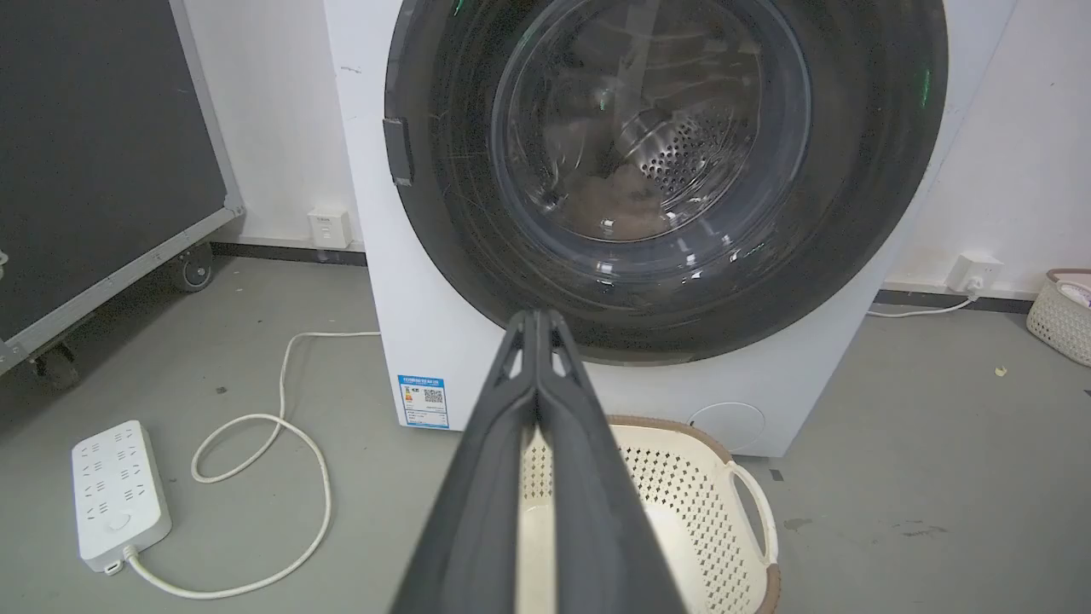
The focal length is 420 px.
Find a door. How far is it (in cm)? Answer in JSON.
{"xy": [460, 214], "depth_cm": 44.4}
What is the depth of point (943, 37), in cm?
30.7
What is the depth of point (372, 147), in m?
0.429
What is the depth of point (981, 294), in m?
1.033
